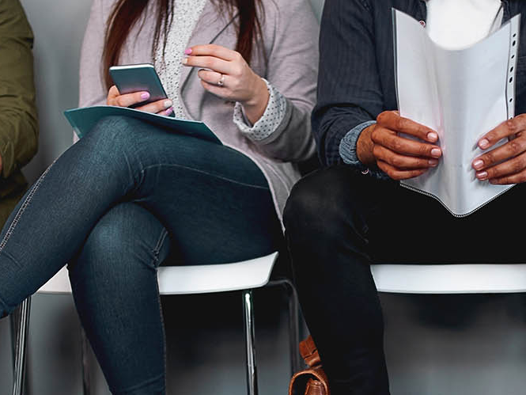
If I drew a straight line from the white document sheet near x=456, y=104 to the teal blue folder near x=153, y=119, how long would it be?
a: 30 cm b: 54 cm
Answer:
b
real length of the chair seat near x=191, y=277?
a: 332 cm b: 81 cm c: 40 cm d: 164 cm
Answer:
c
When you look at this photo, can you tell me which of the two, the chair seat near x=191, y=277 or the white document sheet near x=456, y=104, is positioned farther away from the camera that took it?
a: the chair seat b: the white document sheet
Answer:
a
Please, the length of the white document sheet near x=456, y=104?
a: 18 cm b: 29 cm
Answer:
b
